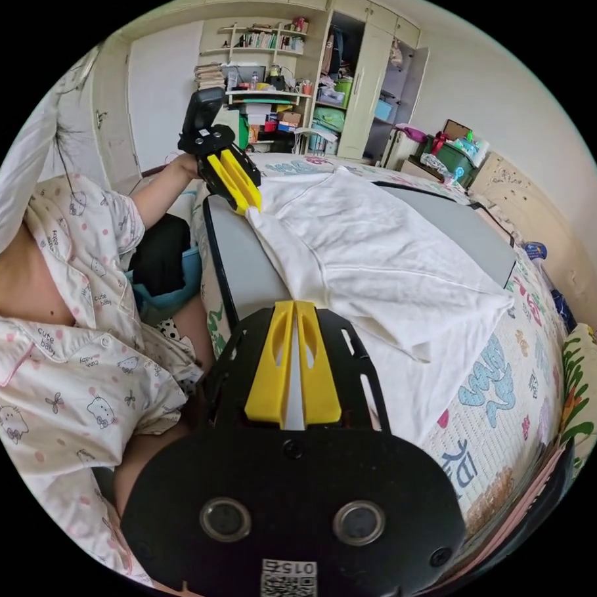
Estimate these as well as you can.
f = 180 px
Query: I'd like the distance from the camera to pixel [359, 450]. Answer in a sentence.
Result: From where the picture was taken, pixel [359, 450] is about 4.2 centimeters away.
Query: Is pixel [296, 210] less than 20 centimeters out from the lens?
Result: No.
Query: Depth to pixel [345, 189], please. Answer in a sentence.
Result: From the lens, pixel [345, 189] is about 49.1 centimeters away.
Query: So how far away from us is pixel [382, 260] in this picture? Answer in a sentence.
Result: In camera coordinates, pixel [382, 260] has a depth of 31.2 centimeters.
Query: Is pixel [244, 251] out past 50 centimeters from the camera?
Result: No.
